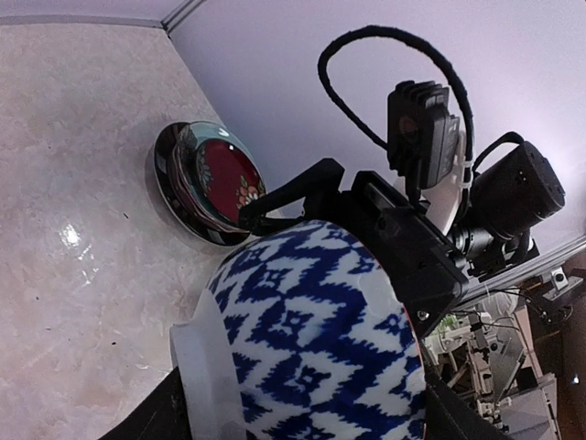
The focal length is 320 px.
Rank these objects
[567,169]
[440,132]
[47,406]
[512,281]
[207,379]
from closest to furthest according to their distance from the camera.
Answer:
[207,379] → [440,132] → [47,406] → [567,169] → [512,281]

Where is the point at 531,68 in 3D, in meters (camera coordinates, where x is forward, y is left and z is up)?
(0.525, -0.525, 0.337)

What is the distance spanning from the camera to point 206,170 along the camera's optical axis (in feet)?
1.56

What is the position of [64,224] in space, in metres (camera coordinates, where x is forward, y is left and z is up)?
(0.301, 0.258, -0.004)

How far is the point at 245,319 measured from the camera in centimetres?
8.0

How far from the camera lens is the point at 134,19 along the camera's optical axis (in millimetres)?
556

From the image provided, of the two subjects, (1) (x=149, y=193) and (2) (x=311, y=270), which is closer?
(2) (x=311, y=270)

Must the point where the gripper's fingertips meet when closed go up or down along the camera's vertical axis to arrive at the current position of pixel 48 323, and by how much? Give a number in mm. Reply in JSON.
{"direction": "down", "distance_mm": 50}

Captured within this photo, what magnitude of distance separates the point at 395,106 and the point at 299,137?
0.60 metres

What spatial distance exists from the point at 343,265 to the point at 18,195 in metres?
0.36

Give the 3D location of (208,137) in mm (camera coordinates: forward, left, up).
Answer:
(498, 138, 133)

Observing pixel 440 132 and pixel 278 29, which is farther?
pixel 278 29

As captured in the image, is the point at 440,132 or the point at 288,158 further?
the point at 288,158

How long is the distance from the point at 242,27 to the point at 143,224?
534mm

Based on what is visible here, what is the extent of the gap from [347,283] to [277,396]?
3.3 cm

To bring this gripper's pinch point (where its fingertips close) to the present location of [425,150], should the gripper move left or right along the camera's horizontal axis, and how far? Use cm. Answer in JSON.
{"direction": "right", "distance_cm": 6.4}

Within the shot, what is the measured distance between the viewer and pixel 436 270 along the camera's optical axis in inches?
6.25

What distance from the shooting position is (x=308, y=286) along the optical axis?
0.08 meters

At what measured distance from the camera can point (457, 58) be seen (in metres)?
0.57

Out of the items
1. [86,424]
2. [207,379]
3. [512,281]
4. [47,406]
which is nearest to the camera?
[207,379]

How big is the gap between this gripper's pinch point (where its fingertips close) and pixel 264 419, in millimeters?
26

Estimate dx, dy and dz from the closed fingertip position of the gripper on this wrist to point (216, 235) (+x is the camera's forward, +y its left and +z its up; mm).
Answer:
(374, 116, 29)

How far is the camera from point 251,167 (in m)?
0.57

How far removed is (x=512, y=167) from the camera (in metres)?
0.20

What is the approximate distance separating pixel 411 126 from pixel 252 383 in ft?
0.44

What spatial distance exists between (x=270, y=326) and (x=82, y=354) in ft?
0.98

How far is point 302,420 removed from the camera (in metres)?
0.07
